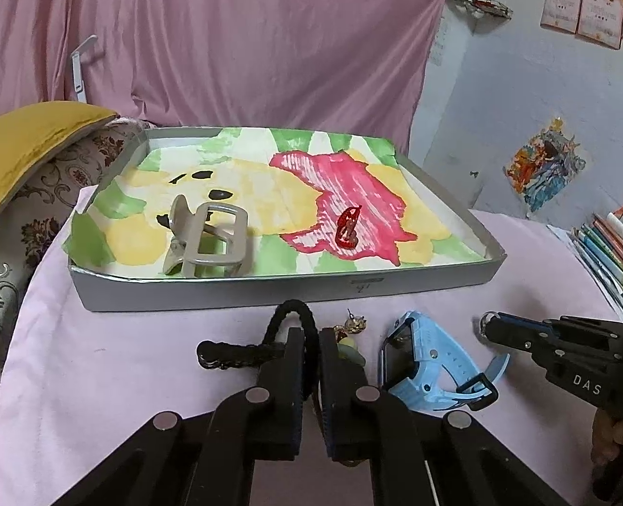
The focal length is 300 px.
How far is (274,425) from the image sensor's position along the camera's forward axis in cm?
6.6

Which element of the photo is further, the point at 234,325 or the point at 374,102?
the point at 374,102

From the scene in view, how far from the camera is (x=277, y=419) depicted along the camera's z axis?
6.8 cm

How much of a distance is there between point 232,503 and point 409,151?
5.449ft

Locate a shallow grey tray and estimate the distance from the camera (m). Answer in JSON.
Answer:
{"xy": [228, 288], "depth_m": 0.157}

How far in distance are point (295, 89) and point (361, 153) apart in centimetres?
94.2

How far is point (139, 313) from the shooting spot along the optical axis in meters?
0.157

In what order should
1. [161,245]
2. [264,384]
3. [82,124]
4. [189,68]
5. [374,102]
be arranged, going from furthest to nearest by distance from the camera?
[374,102], [189,68], [82,124], [161,245], [264,384]

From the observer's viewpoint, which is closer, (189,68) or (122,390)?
(122,390)

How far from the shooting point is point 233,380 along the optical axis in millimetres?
143

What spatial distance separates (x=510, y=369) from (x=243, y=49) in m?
1.278

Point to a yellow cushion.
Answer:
(0,157)

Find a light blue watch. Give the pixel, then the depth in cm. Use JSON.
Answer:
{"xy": [429, 362], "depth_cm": 13.2}

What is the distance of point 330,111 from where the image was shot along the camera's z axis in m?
1.233

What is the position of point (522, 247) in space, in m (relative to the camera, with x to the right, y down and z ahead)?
(0.309, -0.010, 0.356)

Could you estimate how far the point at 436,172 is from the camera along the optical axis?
1.455 m

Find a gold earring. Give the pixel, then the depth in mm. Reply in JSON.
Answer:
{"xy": [349, 330], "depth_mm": 185}

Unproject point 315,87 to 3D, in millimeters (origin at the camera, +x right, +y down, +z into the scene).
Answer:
(17, -716, 1139)

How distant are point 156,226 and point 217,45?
1.115 m

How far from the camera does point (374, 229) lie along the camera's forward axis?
27.5cm

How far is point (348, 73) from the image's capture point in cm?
111.5

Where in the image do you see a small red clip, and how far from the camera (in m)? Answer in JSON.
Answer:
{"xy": [348, 227], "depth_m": 0.252}

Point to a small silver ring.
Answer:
(486,320)
